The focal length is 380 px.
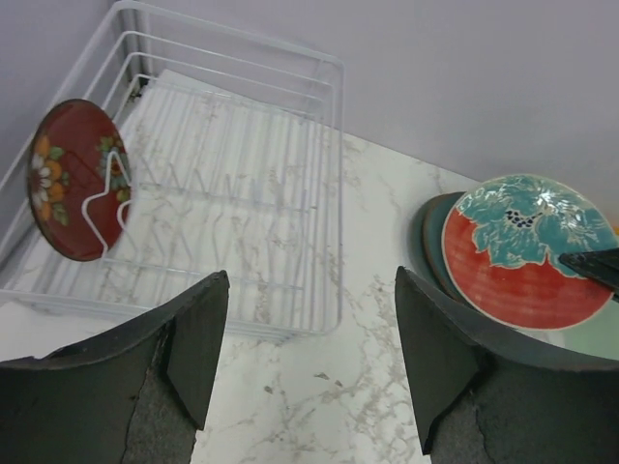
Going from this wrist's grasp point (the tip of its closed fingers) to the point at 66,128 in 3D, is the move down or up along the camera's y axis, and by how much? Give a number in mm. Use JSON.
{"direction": "up", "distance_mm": 116}

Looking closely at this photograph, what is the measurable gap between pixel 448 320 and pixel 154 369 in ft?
0.226

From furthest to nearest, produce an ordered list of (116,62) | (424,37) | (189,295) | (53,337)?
(116,62), (424,37), (53,337), (189,295)

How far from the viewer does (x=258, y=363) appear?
413 millimetres

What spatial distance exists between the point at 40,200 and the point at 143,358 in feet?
1.049

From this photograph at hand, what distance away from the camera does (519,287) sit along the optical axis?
0.511m

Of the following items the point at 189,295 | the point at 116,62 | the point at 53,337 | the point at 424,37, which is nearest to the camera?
the point at 189,295

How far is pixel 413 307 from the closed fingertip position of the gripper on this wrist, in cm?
4.4

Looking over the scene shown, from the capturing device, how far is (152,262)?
43.9cm

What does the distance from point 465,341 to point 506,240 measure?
51.4 centimetres

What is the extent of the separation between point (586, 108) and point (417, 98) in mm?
230

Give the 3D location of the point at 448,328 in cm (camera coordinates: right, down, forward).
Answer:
(3.1, 2.2, 8.9)

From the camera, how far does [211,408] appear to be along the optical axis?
0.378 meters

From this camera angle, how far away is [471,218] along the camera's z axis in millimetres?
539

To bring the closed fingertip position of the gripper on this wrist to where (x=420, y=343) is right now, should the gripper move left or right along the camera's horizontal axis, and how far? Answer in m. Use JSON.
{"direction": "right", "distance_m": 0.033}

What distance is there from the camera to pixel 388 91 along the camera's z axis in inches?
21.99

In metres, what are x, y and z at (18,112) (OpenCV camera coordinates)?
(-0.319, -0.130, 0.403)

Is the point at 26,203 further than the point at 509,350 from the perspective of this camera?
Yes

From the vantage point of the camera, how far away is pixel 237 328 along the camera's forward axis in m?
0.424

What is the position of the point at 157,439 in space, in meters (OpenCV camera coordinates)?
(-0.035, 0.046, 0.083)

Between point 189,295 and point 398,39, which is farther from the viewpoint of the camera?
point 398,39

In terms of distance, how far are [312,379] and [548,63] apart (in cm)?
48.8

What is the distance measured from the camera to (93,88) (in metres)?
0.504

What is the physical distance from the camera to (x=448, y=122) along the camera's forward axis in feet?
1.907

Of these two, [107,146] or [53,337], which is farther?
[107,146]

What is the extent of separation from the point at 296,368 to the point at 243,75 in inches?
17.17

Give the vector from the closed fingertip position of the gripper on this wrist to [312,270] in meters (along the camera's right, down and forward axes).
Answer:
(-0.001, 0.029, 0.340)
